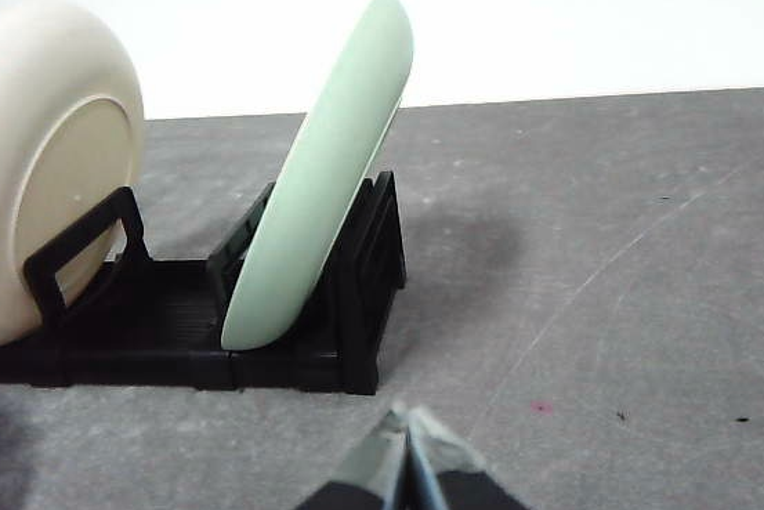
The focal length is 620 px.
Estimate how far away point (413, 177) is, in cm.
56.4
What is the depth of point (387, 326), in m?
0.375
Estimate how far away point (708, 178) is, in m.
0.494
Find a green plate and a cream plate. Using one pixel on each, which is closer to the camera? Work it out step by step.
Green plate: at (323, 167), depth ~ 24.2 cm
Cream plate: at (40, 183), depth ~ 30.8 cm
Comparison: 24.2 < 30.8
Answer: green plate
